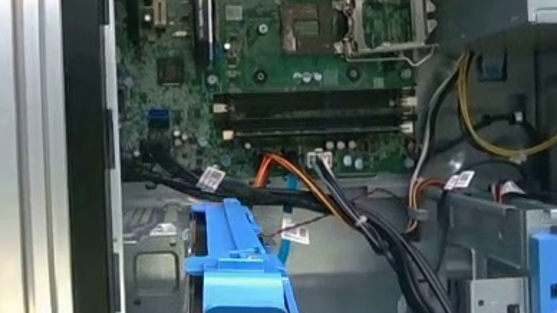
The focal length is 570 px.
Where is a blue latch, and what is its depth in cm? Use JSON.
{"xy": [244, 276], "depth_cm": 12.7}
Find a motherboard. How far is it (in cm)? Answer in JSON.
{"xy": [273, 20], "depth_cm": 45.6}
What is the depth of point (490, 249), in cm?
35.4
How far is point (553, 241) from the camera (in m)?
0.306
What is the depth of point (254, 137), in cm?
44.8
